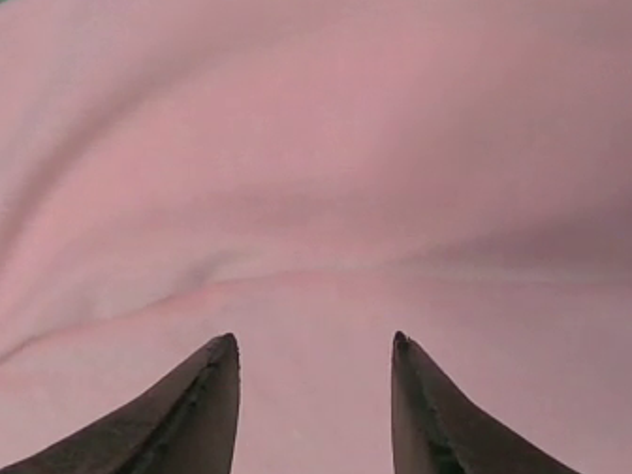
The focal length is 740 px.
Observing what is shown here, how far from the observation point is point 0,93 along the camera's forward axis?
225 mm

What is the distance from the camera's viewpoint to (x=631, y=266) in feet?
0.54

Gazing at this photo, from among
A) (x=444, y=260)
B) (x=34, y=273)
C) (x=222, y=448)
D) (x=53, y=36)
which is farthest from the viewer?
(x=34, y=273)

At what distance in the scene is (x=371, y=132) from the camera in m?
0.18

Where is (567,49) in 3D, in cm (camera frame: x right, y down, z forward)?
(5.4, -4.0, 15.8)

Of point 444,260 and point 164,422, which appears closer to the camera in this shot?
point 164,422

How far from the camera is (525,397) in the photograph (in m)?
0.18

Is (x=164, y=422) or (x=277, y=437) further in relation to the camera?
(x=277, y=437)

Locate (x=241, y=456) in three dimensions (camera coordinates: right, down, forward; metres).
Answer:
(-0.023, 0.069, 0.230)

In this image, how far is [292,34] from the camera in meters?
0.18

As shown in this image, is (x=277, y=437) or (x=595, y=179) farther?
(x=277, y=437)

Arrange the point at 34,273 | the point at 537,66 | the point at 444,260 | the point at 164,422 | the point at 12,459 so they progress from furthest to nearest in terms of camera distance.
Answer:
the point at 12,459 > the point at 34,273 > the point at 444,260 > the point at 537,66 > the point at 164,422

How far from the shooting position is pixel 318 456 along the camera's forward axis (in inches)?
8.56

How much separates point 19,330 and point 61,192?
5.6 cm

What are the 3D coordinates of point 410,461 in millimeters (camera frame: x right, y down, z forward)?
(14, 33, 106)

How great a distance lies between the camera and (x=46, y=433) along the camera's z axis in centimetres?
26.3

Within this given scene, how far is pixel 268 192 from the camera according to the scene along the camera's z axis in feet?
0.65

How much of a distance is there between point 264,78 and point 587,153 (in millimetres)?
81

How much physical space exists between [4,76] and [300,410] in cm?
13.2

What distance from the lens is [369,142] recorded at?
183 millimetres

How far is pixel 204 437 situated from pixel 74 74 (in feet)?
0.45

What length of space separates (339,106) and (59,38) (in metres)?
0.09
